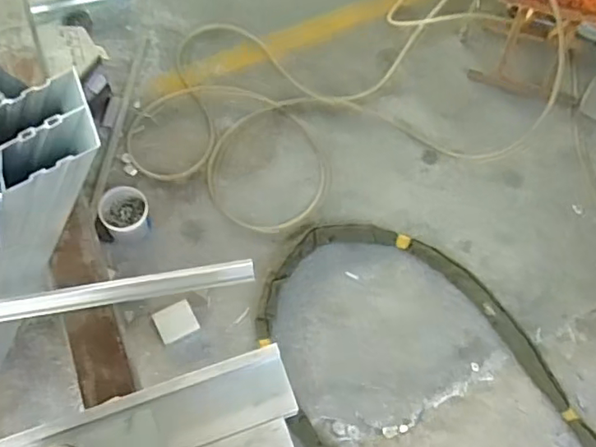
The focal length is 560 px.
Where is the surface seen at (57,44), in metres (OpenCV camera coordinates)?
(-0.639, -0.475, 1.481)

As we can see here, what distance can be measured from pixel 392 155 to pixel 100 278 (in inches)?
35.60

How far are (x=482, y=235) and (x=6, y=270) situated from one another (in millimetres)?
1177

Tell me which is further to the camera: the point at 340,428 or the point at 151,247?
the point at 151,247

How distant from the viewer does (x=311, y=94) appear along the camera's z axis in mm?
1707

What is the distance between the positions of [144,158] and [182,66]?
1.145ft

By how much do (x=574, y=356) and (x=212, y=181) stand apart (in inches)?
39.98

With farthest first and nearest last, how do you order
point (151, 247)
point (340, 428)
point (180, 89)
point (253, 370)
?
point (180, 89) → point (151, 247) → point (340, 428) → point (253, 370)

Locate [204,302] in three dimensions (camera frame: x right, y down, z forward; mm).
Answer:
(-230, 195, 1381)

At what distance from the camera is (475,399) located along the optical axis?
133.8 centimetres

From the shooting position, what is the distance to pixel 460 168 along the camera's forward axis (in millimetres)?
1631

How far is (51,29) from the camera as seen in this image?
1480mm

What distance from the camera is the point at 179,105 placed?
5.472ft

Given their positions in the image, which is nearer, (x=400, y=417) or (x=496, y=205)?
(x=400, y=417)

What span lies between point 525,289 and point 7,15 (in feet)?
4.57

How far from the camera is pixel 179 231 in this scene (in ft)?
4.87

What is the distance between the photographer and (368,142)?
5.169 feet

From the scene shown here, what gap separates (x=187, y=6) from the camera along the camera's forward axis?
1.86 m

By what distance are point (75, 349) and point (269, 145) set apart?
0.83 metres

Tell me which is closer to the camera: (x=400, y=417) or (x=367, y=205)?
(x=400, y=417)

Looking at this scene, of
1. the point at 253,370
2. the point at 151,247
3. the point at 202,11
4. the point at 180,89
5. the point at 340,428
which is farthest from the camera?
the point at 202,11

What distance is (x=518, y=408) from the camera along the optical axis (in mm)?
1332

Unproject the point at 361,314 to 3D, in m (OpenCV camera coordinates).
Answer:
(0.156, 0.224, 1.397)
